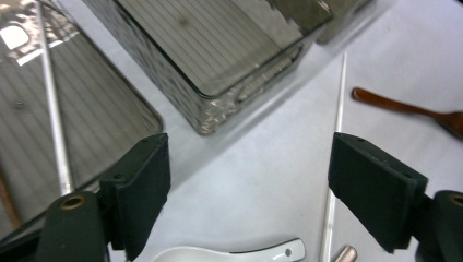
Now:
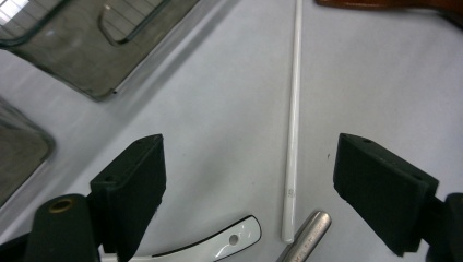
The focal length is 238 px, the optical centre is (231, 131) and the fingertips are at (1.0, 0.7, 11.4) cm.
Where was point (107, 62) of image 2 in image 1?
[224, 112]
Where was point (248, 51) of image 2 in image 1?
[305, 121]
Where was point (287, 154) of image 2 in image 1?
[327, 198]
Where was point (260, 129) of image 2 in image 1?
[309, 176]
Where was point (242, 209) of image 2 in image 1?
[293, 232]
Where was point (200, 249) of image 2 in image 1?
[265, 253]
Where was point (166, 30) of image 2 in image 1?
[256, 97]
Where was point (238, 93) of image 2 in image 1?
[296, 148]
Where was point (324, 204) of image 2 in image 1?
[352, 241]
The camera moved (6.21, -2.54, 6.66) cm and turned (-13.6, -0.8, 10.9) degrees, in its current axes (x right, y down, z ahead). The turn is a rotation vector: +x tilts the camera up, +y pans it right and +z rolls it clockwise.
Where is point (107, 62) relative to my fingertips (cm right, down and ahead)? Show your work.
In image 1: (224, 112)
Lens distortion: small
Corrected for the turn = (224, 112) rotated by (13.6, 0.8, -10.9) degrees = (218, 55)
Parallax in x = 218 - 107 = 111 px
Pixels from centre = 218 - 231 = -13 px
Depth = (focal length * move right - pixels from centre * move ahead) / parallax = (238 * 6.21 - (-13) * 6.66) / 111 = (1477.98 - (-86.58)) / 111 = 1564.56 / 111 = 14.1 cm
Right of the camera = (x - centre x) * depth / focal length = (107 - 231) * 14.1 / 238 = -7.3 cm
Down from the camera = (y - centre y) * depth / focal length = (62 - 131) * 14.1 / 238 = -4.1 cm
Offset = (right, down, depth) - fingertips = (-7.3, -4.1, 14.1) - (1.0, 0.7, 11.4) = (-8.3, -4.8, 2.7) cm
Would closing now pinch that exact spot? no
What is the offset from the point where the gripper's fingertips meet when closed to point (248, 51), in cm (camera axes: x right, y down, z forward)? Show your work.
In image 1: (305, 121)
Lens distortion: small
Corrected for the turn = (305, 121) rotated by (13.6, 0.8, -10.9) degrees = (303, 48)
Parallax in x = 303 - 248 = 55 px
Pixels from centre = 303 - 231 = 72 px
Depth = (focal length * move right - pixels from centre * move ahead) / parallax = (238 * 6.21 - 72 * 6.66) / 55 = (1477.98 - 479.52) / 55 = 998.46 / 55 = 18.2 cm
Right of the camera = (x - centre x) * depth / focal length = (248 - 231) * 18.2 / 238 = 1.3 cm
Down from the camera = (y - centre y) * depth / focal length = (51 - 131) * 18.2 / 238 = -6.1 cm
Offset = (right, down, depth) - fingertips = (1.3, -6.1, 18.2) - (1.0, 0.7, 11.4) = (0.3, -6.8, 6.8) cm
Would closing now pinch that exact spot? no
